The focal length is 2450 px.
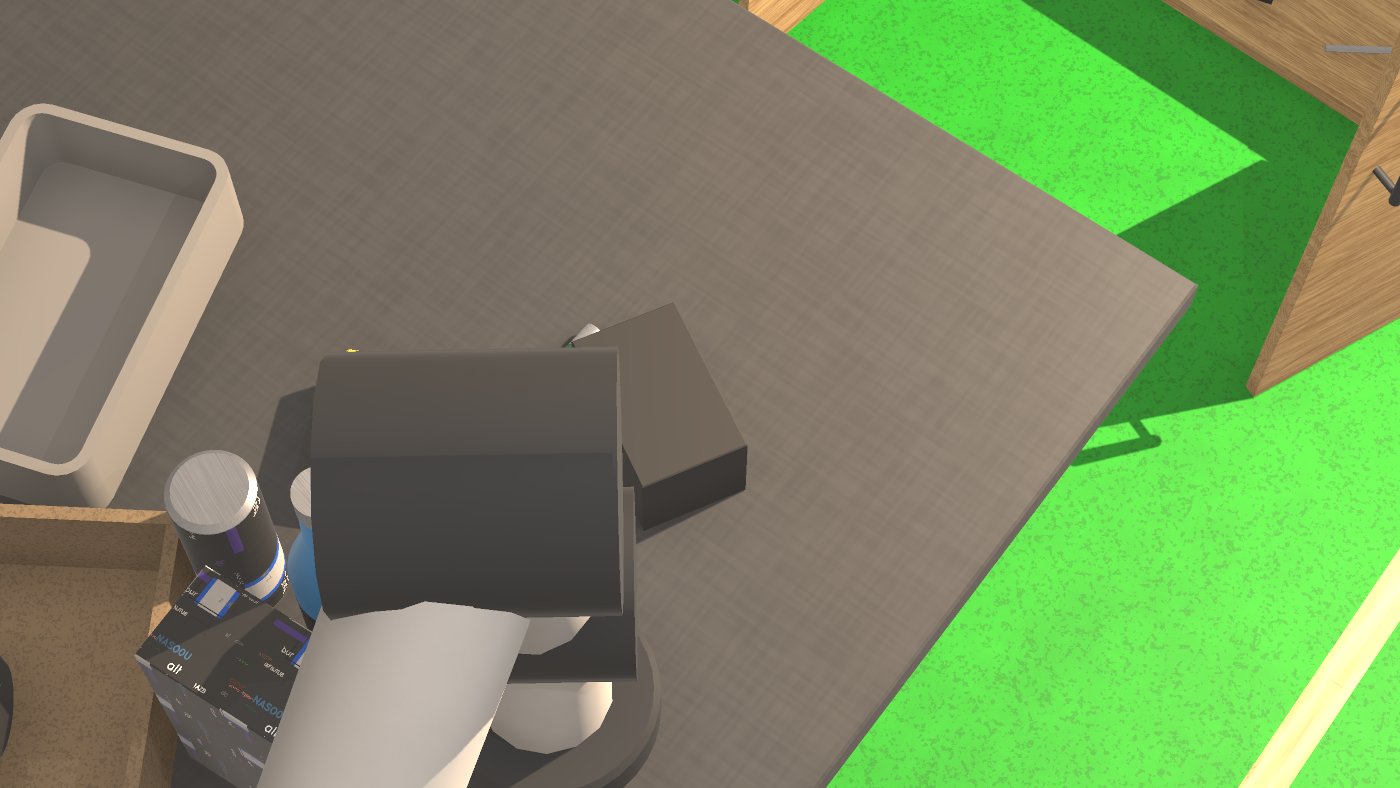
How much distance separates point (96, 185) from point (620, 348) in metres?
0.392

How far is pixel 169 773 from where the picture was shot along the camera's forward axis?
1444 mm

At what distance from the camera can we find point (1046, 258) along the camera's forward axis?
63.68 inches

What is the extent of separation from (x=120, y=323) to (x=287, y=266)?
114 millimetres

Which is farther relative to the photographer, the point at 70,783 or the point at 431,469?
the point at 70,783

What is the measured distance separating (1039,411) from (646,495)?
268 millimetres

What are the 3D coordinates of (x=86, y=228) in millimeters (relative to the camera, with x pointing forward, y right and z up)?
(1622, -406, 110)

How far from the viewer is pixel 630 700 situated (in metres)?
1.437

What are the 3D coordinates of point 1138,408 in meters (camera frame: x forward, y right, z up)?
(2.437, 0.436, -0.014)

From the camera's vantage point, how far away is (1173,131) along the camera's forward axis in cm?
258.8

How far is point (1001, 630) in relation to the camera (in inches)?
91.61

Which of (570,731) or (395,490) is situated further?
(570,731)

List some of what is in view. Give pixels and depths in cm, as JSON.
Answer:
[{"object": "bin", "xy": [97, 292], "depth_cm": 159.9}]

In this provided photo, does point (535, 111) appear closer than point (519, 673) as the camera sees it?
No

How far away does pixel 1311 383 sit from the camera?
2450 millimetres

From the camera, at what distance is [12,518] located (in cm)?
144.8

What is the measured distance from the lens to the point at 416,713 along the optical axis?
926 mm

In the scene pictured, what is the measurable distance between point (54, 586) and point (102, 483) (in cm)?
6.9
